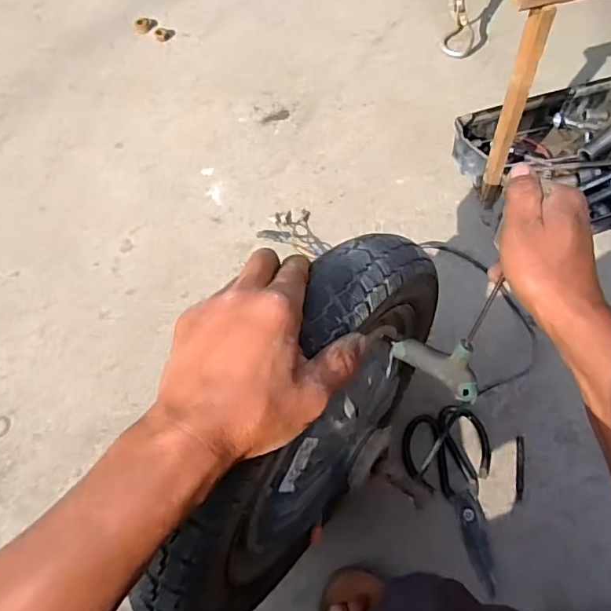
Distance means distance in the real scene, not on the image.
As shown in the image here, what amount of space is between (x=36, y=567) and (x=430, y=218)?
0.625 meters

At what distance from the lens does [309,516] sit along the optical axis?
51.6cm

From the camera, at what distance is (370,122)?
0.823 m

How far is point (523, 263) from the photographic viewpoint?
13.84 inches

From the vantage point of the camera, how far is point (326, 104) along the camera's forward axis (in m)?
0.843

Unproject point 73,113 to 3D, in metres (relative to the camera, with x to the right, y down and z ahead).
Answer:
(-0.351, -0.299, 0.866)

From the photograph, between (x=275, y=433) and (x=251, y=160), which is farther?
(x=251, y=160)

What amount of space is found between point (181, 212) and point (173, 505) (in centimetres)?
58.4

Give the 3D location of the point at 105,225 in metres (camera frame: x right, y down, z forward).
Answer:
(-0.272, -0.117, 0.799)

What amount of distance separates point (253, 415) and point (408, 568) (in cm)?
41.4

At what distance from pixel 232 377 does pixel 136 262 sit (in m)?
0.521

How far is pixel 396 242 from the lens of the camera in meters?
0.434

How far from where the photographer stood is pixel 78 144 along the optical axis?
0.850 m

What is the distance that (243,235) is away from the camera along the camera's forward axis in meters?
0.775

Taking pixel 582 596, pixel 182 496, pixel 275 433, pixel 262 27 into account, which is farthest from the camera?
pixel 262 27

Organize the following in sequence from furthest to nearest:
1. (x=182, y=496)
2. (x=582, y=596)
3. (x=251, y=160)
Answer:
(x=251, y=160) → (x=582, y=596) → (x=182, y=496)

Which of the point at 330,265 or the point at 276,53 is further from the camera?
the point at 276,53

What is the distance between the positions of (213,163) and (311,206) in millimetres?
167

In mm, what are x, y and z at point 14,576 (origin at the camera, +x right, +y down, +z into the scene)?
(-115, 108, 259)

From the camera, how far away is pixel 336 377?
0.334 metres

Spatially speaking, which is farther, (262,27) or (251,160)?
(262,27)

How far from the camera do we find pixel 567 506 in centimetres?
60.6

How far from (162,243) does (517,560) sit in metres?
0.591
